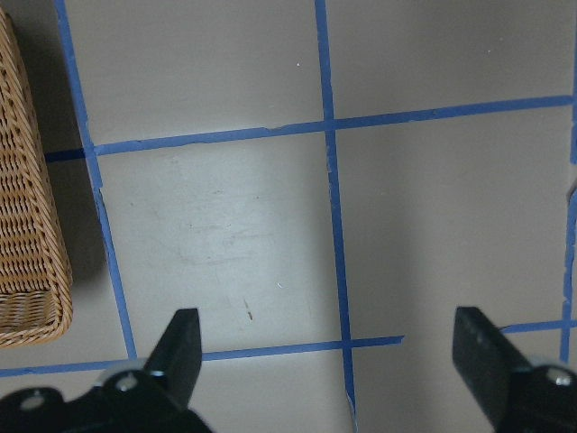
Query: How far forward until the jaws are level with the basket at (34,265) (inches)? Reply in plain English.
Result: For the fingertips to be even with the basket at (34,265), the arm must advance 9.9 in.
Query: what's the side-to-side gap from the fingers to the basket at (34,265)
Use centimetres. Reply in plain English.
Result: Taken left-right from the claw, the basket at (34,265) is located 28.1 cm left.
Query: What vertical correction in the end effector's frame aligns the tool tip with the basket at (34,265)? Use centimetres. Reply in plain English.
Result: For the arm to point straight at the basket at (34,265), its up/down shift in the gripper frame is 6.7 cm down.
